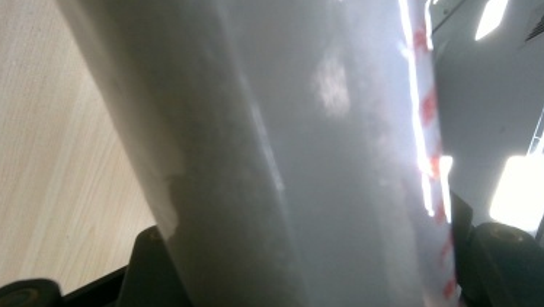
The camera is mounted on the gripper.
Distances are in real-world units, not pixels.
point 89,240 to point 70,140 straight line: 77 millimetres
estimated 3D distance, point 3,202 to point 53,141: 38 millimetres
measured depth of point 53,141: 178 millimetres
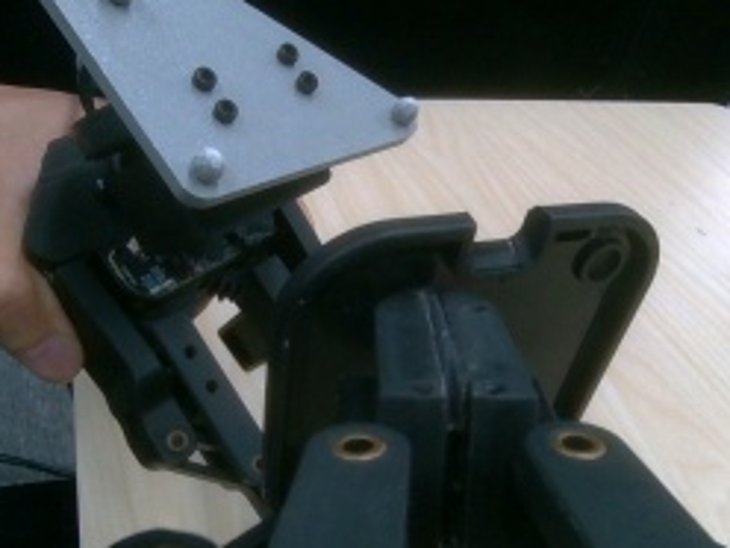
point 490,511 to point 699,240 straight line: 402 millimetres
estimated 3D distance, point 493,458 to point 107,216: 105 millimetres
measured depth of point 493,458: 75 millimetres
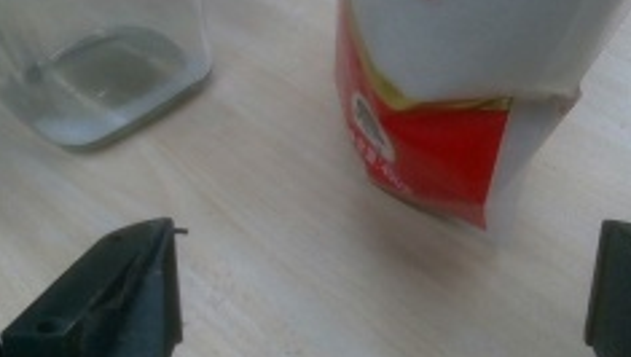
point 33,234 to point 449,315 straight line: 137 millimetres
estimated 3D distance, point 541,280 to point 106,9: 161 millimetres
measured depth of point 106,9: 192 millimetres
